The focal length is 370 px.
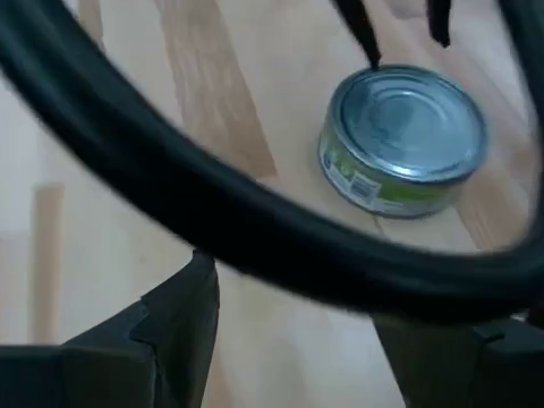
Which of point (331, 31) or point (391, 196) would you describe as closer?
point (391, 196)

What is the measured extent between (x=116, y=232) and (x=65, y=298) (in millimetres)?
39

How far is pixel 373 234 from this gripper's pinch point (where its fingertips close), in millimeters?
95

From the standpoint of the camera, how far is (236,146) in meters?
0.22

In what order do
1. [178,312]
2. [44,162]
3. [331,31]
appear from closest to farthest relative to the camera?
[178,312] < [44,162] < [331,31]

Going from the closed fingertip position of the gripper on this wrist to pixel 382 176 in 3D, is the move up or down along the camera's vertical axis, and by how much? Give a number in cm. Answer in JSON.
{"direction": "up", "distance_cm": 3.2}

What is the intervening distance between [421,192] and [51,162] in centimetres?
20.2

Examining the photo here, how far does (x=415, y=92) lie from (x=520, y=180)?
0.08m

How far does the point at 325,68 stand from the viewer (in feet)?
0.83

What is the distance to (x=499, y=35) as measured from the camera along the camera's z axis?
0.28 m

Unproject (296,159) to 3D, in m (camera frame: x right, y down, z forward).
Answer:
(0.014, -0.026, 0.215)

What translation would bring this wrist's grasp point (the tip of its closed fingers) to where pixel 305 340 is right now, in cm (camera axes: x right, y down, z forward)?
(0.7, 4.2, 5.5)

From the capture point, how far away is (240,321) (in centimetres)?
16.8

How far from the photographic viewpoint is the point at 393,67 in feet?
0.67

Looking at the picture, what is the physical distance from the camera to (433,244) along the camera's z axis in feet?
0.63

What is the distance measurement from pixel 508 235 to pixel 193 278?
0.584ft

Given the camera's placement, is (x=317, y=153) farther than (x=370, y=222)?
Yes

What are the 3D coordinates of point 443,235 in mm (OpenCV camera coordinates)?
(89, 16, 193)

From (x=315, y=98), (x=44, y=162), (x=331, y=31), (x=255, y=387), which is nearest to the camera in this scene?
(x=255, y=387)

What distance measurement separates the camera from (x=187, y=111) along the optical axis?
230 millimetres

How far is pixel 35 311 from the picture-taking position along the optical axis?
0.547 ft

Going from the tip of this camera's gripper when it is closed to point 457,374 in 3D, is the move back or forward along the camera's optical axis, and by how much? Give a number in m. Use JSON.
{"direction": "back", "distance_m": 0.044}

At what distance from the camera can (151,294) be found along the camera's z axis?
7.8 centimetres

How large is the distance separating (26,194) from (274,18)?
0.688ft

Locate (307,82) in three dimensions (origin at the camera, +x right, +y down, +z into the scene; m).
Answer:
(0.024, -0.081, 0.247)

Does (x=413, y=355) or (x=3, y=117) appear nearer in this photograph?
(x=413, y=355)

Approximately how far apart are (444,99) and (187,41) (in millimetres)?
178
